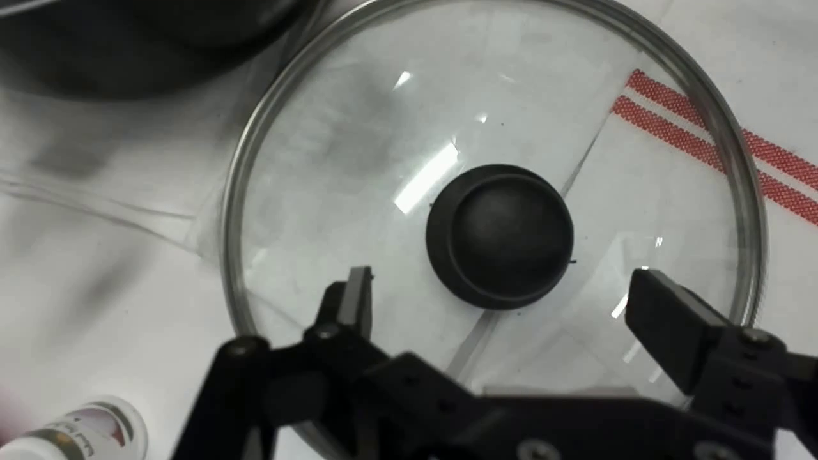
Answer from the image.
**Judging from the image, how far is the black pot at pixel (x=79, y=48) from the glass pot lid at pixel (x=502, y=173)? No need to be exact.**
Around 16 centimetres

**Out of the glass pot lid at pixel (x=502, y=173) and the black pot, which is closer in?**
The black pot

